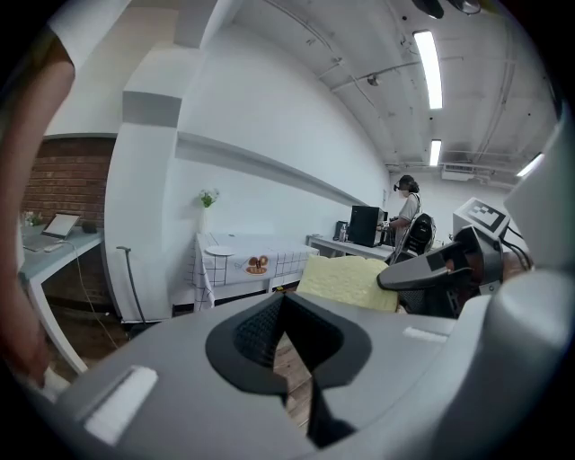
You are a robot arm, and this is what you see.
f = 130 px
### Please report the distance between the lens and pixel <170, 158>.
About 63.1 centimeters from the camera.

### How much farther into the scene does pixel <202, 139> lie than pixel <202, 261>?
Depth difference is 26.6 centimeters.

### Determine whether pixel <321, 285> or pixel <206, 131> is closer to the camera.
It looks like pixel <321, 285> is nearer.

